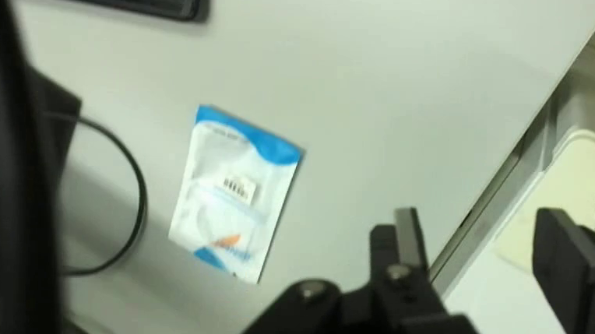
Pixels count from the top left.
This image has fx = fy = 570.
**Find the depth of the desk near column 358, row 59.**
Roughly 18.2 inches from the viewpoint.

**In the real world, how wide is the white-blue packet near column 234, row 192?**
Best guess: 4.2 inches.

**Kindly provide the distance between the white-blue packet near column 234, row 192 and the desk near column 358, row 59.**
Approximately 7.3 inches.

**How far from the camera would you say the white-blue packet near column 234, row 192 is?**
Around 21.7 inches.

